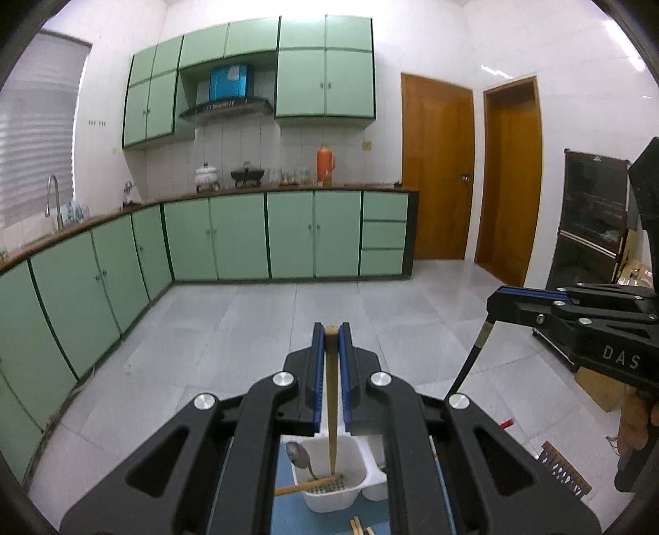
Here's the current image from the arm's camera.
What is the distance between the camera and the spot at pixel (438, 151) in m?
2.31
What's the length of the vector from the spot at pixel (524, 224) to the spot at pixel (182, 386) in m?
2.91
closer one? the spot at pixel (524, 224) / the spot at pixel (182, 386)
spot at pixel (182, 386)
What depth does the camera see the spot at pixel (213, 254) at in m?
1.97
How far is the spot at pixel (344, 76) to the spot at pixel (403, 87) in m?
0.83
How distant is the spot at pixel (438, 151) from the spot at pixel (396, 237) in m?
1.19
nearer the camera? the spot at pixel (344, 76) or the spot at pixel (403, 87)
spot at pixel (344, 76)
